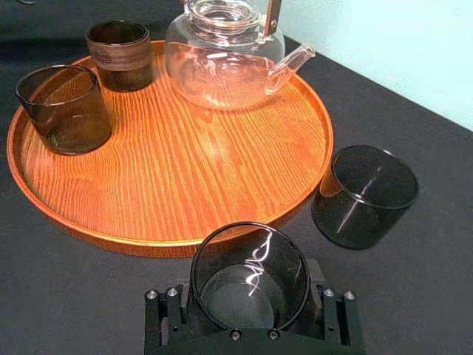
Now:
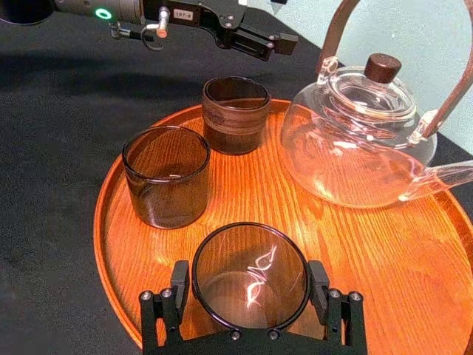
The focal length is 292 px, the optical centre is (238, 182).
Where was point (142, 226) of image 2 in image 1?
[56, 157]
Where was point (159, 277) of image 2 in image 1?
[79, 187]
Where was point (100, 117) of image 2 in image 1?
out of view
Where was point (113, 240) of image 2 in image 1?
[32, 171]
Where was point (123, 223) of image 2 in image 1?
[38, 158]
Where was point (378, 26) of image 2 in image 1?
out of view
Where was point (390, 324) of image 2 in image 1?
[266, 177]
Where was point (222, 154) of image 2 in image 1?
[120, 92]
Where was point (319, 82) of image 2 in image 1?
[186, 12]
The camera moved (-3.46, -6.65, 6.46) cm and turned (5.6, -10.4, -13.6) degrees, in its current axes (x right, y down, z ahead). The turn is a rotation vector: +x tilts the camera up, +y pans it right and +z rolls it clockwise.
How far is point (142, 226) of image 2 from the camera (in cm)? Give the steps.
Same point in image 1: (56, 157)
Lens distortion: small
Corrected for the turn = (56, 157) rotated by (-5.6, 10.4, 13.6) degrees = (130, 154)
Parallax in y = 154 - 226 = -72 px
Pixels from centre = 154 - 182 = -28 px
Depth = (focal length · move down - pixels from centre · move ahead) / parallax = (292 · (-6.65) - (-28) · 6.46) / (-72) = (-1941.8 - (-180.88)) / (-72) = -1760.92 / (-72) = 24.5 cm
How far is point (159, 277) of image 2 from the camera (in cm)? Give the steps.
Same point in image 1: (79, 187)
Lens distortion: small
Corrected for the turn = (79, 187) rotated by (-5.6, 10.4, 13.6) degrees = (141, 185)
Parallax in y = 185 - 277 = -92 px
Pixels from centre = 185 - 182 = 3 px
Depth = (focal length · move down - pixels from centre · move ahead) / parallax = (292 · (-6.65) - 3 · 6.46) / (-92) = (-1941.8 - 19.38) / (-92) = -1961.18 / (-92) = 21.3 cm
